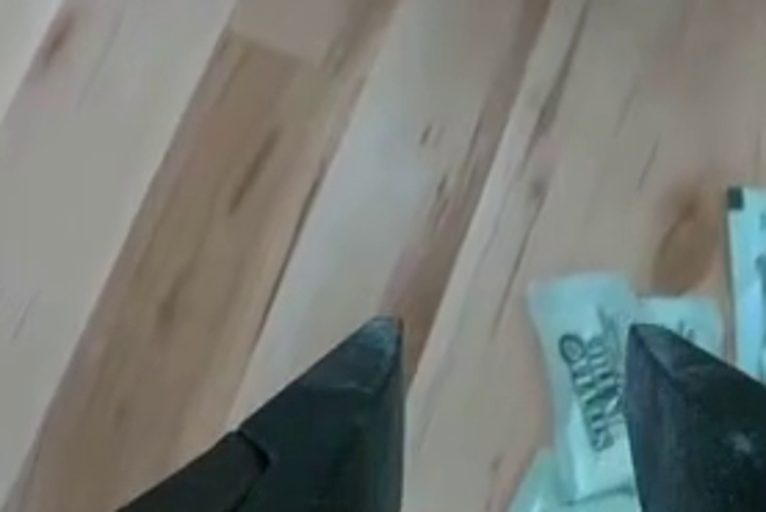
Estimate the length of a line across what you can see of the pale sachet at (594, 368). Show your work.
True size ≈ 6.0 cm
Edges: (578, 278), (617, 488)
Apparent size = √((617 − 578)² + (488 − 278)²) = 214 px
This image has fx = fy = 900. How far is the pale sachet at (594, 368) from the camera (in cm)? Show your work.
Distance = focal length × true size ÷ apparent size = 900 × 6.0 ÷ 214 = 25.2 cm
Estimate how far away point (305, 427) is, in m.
0.08
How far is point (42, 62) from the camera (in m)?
0.25
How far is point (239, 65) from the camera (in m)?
0.26
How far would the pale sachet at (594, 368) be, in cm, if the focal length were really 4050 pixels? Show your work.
Distance = focal length × true size ÷ apparent size = 4050 × 6.0 ÷ 214 = 113.6 cm
